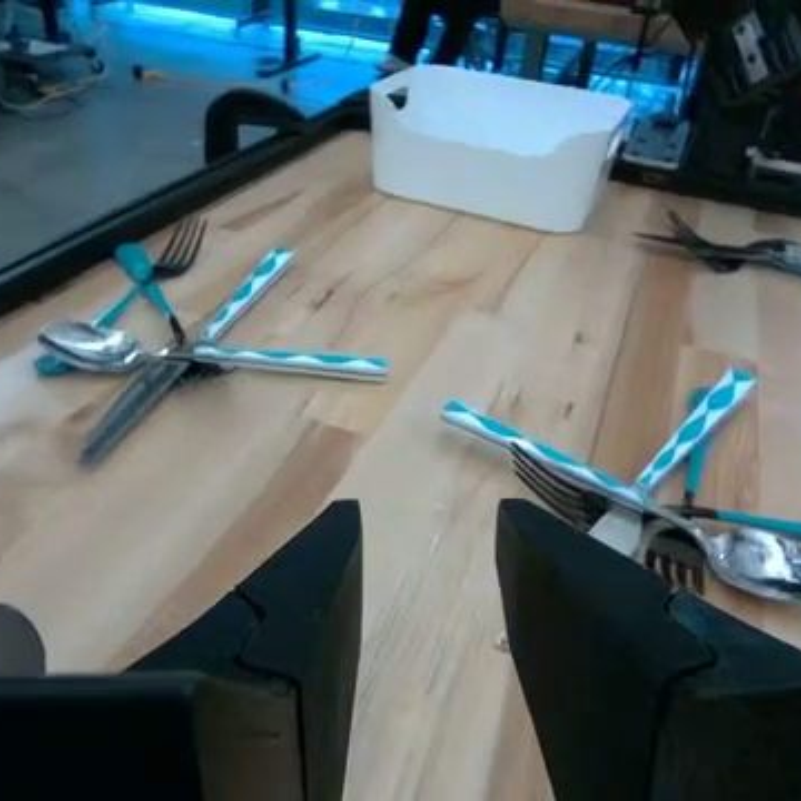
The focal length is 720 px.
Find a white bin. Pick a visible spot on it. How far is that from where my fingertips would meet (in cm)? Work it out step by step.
Where the fingertips would meet: at (432, 534), depth ≈ 11.0 cm
White bin: at (495, 147), depth ≈ 54.7 cm
Forward = object depth - fingertip depth = 54.7 - 11.0 = 43.7 cm
Right of the fingertips ≈ 8.9 cm
Down from the fingertips ≈ -21.7 cm
Total distance = √(forward² + right² + down²) = √(43.7² + 8.9² + (-21.7)²) = 49.6 cm
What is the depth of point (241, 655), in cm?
6.2
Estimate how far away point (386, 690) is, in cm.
23.8
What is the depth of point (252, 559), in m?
0.280
